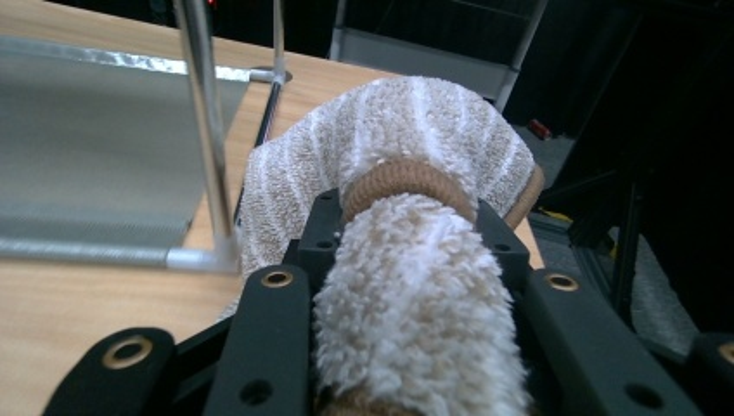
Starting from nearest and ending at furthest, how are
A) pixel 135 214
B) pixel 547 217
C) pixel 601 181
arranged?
1. pixel 135 214
2. pixel 601 181
3. pixel 547 217

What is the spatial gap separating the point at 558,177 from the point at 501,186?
1252 mm

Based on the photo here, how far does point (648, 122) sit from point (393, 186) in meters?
1.25

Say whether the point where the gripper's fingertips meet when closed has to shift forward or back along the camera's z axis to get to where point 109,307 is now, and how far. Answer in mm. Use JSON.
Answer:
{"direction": "forward", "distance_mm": 61}

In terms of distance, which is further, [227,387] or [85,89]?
[85,89]

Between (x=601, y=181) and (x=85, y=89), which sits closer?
(x=85, y=89)

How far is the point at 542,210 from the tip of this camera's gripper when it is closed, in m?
1.36

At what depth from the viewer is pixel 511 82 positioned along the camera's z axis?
151.1cm

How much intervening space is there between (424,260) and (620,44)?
82.34 inches

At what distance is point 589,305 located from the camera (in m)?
0.07

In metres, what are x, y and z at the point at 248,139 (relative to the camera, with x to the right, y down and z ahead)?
(-0.095, -0.055, 0.304)

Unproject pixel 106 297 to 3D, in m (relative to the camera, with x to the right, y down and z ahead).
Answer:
(-0.123, 0.042, 0.177)

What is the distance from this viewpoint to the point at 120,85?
33.6 centimetres

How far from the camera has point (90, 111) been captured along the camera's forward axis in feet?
0.97

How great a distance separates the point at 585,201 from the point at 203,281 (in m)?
1.32

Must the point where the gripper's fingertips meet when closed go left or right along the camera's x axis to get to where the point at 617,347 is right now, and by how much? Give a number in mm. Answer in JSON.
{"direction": "right", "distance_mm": 29}

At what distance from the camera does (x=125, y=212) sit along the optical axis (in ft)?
0.72

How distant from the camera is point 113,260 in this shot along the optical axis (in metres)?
0.19

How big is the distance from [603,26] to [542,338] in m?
2.04

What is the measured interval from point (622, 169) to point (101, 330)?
1.30 metres

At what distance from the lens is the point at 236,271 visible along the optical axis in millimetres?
202

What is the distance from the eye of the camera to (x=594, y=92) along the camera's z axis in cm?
180.4

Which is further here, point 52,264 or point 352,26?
point 352,26

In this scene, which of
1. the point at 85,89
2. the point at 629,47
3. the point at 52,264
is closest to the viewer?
the point at 52,264

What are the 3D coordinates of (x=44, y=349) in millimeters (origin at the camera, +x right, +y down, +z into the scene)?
(-133, 59, 155)

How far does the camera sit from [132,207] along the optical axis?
8.82 inches

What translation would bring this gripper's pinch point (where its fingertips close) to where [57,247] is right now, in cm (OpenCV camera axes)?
(-16.9, 1.4, 8.1)
